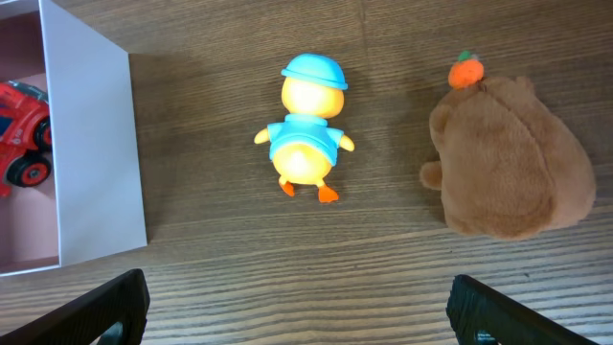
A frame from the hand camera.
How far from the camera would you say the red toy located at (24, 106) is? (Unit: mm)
269mm

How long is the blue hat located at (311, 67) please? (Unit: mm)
42mm

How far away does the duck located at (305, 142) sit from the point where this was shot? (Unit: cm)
22.8cm

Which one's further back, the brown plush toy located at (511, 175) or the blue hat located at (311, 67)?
The blue hat

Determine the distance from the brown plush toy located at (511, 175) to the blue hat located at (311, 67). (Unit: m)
0.152m

